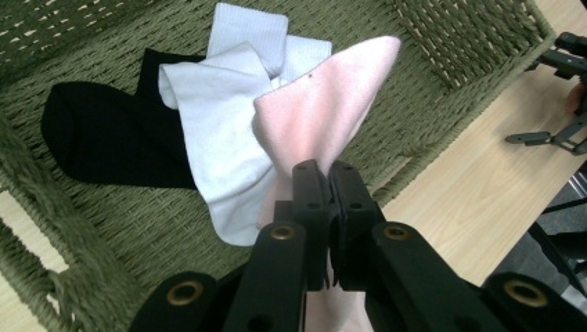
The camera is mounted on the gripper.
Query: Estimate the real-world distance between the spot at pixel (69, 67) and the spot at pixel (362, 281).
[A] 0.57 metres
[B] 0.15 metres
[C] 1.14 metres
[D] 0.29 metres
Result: [D] 0.29 metres
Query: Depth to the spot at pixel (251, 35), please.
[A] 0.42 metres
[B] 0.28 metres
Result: [B] 0.28 metres
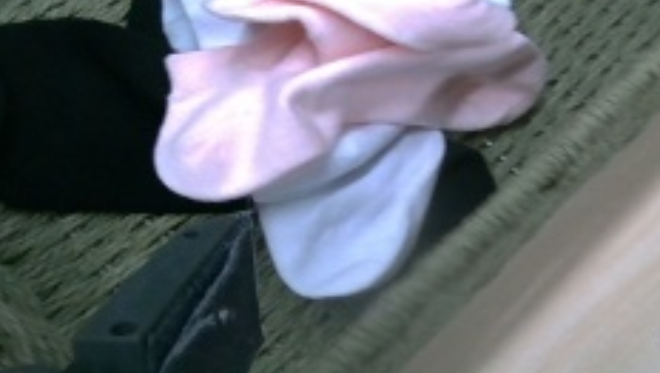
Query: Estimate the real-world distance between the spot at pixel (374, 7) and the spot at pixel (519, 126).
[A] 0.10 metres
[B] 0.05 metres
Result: [A] 0.10 metres
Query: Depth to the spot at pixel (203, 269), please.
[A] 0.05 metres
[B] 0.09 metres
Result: [B] 0.09 metres
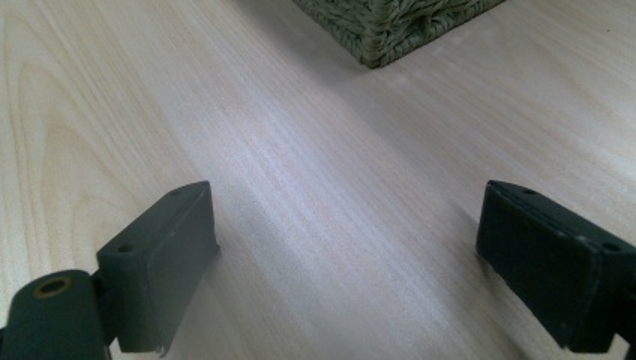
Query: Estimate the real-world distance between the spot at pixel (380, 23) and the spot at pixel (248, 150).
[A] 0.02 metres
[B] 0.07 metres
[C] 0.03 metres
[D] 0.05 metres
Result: [B] 0.07 metres
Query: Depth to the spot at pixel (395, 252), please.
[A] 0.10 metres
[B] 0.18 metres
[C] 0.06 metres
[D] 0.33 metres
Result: [A] 0.10 metres
